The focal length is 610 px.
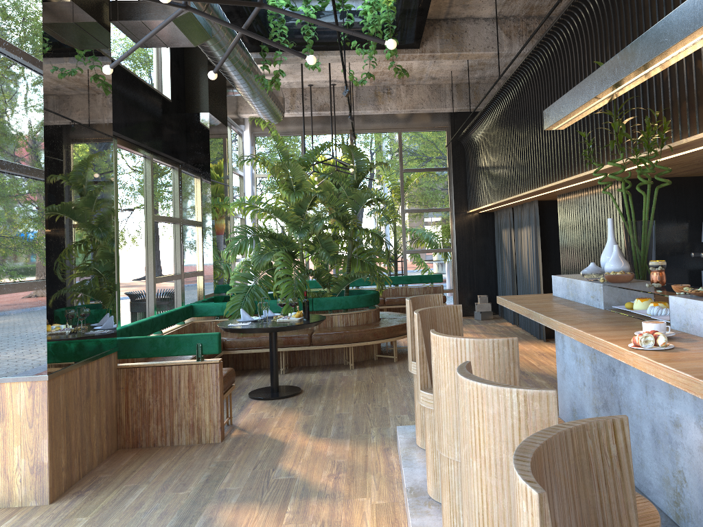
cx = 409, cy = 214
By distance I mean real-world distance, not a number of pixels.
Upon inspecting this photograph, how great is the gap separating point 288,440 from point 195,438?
73 cm

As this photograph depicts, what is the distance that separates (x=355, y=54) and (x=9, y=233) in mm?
5103

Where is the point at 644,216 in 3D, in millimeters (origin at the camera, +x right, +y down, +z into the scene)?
(1475, 11, 3819)

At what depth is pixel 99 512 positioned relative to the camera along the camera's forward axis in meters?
3.55

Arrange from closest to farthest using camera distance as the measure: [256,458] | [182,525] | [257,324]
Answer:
[182,525] → [256,458] → [257,324]

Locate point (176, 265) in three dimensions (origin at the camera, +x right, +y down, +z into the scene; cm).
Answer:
(-292, 64, 765)

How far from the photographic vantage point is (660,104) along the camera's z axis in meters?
4.11

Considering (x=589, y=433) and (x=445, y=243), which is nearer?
(x=589, y=433)

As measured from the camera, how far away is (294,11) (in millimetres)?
7621

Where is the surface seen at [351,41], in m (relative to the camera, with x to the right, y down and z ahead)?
(-0.74, -2.17, 7.65)

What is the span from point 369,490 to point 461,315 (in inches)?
47.9

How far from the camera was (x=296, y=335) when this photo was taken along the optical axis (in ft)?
23.6

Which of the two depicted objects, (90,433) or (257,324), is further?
(257,324)

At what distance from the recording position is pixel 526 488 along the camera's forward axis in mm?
937

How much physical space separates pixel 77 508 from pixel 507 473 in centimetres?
324

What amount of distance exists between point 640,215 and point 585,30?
188cm

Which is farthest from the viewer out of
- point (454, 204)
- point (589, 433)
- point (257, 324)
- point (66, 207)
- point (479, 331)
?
point (454, 204)

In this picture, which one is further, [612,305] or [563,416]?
[563,416]

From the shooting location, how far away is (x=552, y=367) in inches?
274

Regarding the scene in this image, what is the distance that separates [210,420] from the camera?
4753mm

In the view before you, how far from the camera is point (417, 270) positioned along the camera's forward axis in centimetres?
1216

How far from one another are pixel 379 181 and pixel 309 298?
4.57 meters

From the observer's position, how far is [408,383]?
21.2ft
